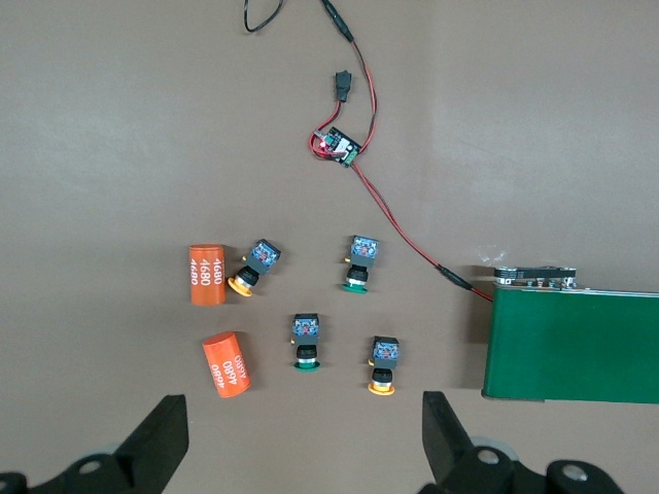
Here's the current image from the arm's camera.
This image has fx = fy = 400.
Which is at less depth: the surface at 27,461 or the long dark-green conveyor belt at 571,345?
The long dark-green conveyor belt at 571,345 is closer.
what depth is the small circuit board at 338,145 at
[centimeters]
Approximately 54.1 cm.
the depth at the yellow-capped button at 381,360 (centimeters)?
Roughly 56.5 cm.
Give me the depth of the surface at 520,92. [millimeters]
It's about 545 mm away.
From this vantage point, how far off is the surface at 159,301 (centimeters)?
It's roughly 58.1 cm from the lens.
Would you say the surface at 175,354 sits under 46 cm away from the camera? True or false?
False.
